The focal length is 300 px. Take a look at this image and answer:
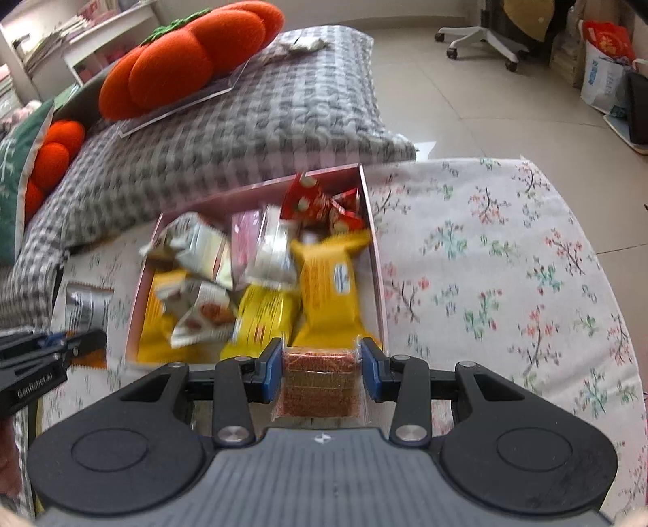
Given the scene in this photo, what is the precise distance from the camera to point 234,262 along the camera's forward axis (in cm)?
29.1

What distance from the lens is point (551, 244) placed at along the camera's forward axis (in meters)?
0.257

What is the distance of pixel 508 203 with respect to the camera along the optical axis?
29.3 centimetres

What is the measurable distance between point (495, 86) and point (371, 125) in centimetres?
113.4

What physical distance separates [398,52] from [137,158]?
4.943 ft

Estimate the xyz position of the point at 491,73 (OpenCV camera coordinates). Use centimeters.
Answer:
(80.9, -96.3, 102.4)

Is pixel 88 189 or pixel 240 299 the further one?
pixel 88 189

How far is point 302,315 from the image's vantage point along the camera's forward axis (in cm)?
26.3

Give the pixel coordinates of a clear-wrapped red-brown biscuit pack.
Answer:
[318, 385]

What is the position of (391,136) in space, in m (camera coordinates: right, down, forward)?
(0.089, -0.178, 0.348)

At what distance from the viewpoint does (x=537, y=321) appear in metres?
0.225

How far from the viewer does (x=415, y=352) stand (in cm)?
24.1

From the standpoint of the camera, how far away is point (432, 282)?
10.54 inches

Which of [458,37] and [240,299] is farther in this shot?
[458,37]

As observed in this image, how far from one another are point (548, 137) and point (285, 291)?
3.715 feet

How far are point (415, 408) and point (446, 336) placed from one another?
0.196 m

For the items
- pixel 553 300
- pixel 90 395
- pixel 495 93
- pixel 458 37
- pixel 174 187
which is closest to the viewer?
pixel 553 300

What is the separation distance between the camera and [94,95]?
512mm
